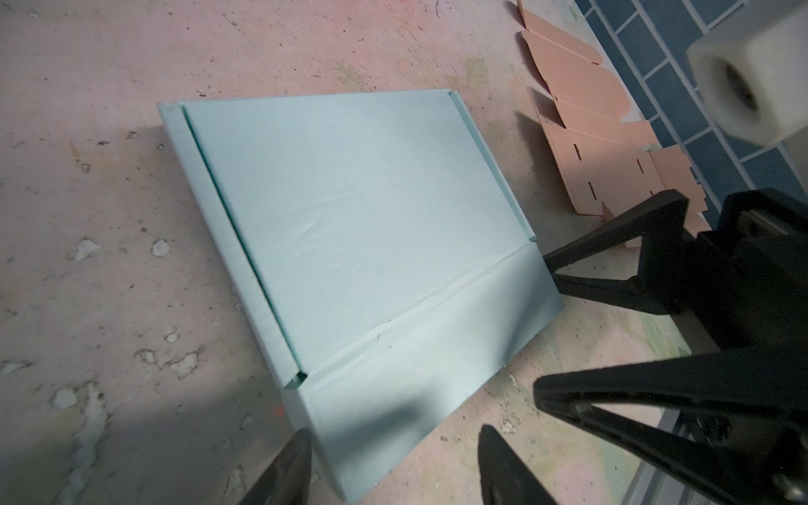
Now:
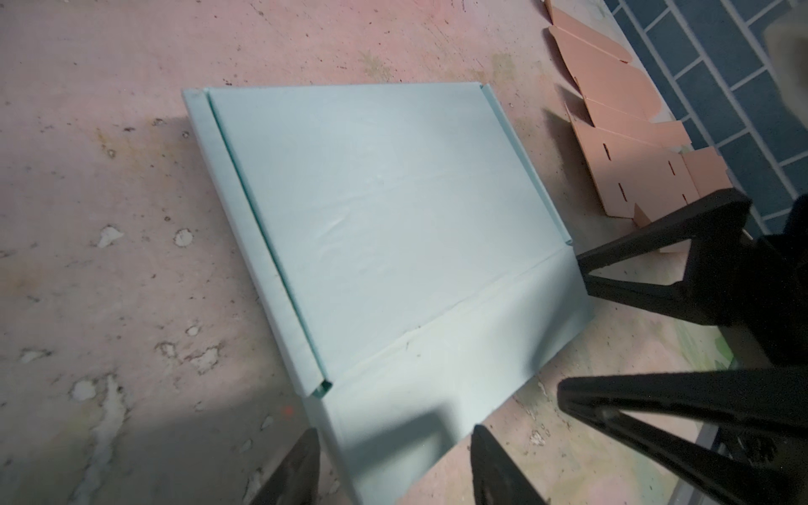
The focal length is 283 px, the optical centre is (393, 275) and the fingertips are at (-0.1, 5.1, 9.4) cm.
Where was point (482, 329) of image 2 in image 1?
[451, 320]
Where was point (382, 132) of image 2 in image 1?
[351, 143]
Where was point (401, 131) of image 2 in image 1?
[370, 140]
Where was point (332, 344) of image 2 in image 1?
[307, 339]
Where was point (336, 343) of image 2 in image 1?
[311, 337]
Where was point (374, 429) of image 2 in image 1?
[352, 419]
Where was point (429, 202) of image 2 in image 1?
[397, 208]
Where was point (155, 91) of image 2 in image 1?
[129, 104]
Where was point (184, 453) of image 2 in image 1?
[166, 453]
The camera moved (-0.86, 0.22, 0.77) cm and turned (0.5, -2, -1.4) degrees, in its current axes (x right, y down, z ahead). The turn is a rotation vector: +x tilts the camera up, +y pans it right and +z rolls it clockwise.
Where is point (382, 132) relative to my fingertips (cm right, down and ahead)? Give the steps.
Match in image 1: (351, 143)
Lens distortion: small
With the camera's turn undone = (351, 143) rotated by (-0.5, 2, 1.4) degrees = (364, 146)
Disparity in x = 364 − 382 = -18 px
Pixels from centre = 364 − 393 = -29 px
Depth = (focal length × move right − pixels from centre × move ahead) ÷ disparity = (283 × (-0.86) − (-29) × 0.77) ÷ (-18) = (-243.38 − (-22.33)) ÷ (-18) = -221.05 ÷ (-18) = 12.3 cm
Right of the camera ≈ -0.5 cm
Down from the camera ≈ -5.8 cm
From the fingertips = (right, down, depth) − fingertips = (-0.5, -5.8, 12.3) − (-0.1, 5.1, 9.4) = (-0.4, -10.9, 2.9) cm
If I closed now, would that point be between the fingertips? no
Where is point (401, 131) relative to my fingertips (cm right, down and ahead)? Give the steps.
Match in image 1: (370, 140)
Lens distortion: small
With the camera's turn undone = (370, 140) rotated by (-0.5, 2, 1.4) degrees = (383, 143)
Disparity in x = 383 − 401 = -18 px
Pixels from centre = 383 − 393 = -10 px
Depth = (focal length × move right − pixels from centre × move ahead) ÷ disparity = (283 × (-0.86) − (-10) × 0.77) ÷ (-18) = (-243.38 − (-7.7)) ÷ (-18) = -235.68 ÷ (-18) = 13.1 cm
Right of the camera ≈ 0.4 cm
Down from the camera ≈ -6.2 cm
From the fingertips = (right, down, depth) − fingertips = (0.4, -6.2, 13.1) − (-0.1, 5.1, 9.4) = (0.5, -11.3, 3.7) cm
If I closed now, would that point be between the fingertips? no
